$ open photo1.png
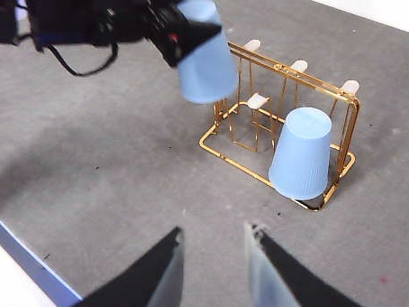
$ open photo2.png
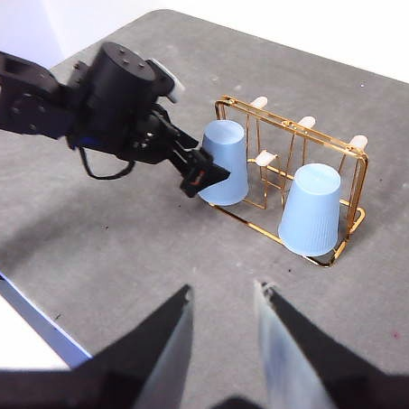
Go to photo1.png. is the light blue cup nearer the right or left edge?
right
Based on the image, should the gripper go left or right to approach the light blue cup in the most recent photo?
right
